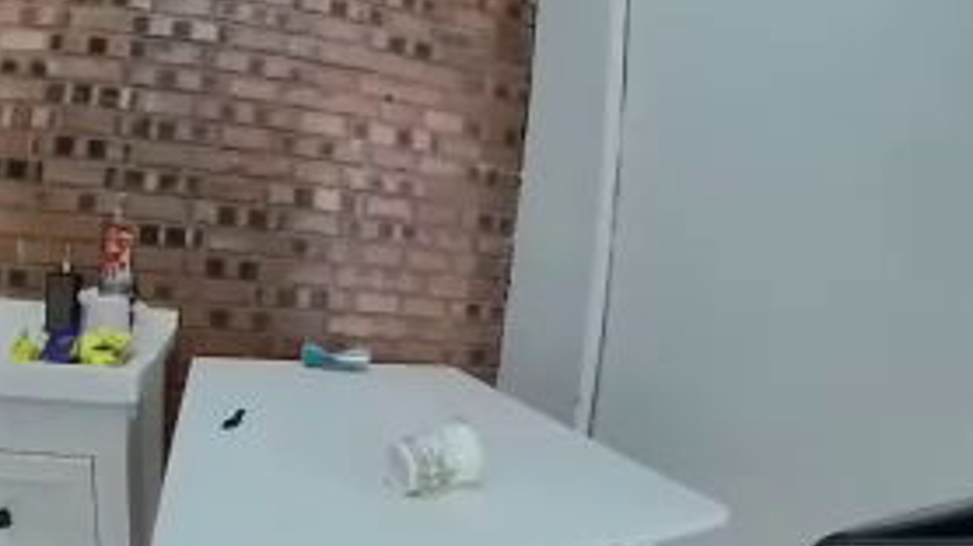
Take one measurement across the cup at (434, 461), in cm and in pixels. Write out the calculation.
Physical span ≈ 9.9 cm
Opposite edges: (391, 476), (480, 446)
Apparent span = sqrt((480 - 391)^2 + (476 - 446)^2) = 94 px
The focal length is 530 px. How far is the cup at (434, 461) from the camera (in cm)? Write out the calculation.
Depth = focal length * physical span / apparent span = 530 * 9.9 / 94 = 55.8 cm
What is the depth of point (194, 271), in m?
1.147
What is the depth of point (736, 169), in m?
0.771
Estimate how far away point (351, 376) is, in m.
1.036
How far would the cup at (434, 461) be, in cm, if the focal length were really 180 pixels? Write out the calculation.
Depth = focal length * physical span / apparent span = 180 * 9.9 / 94 = 19.0 cm
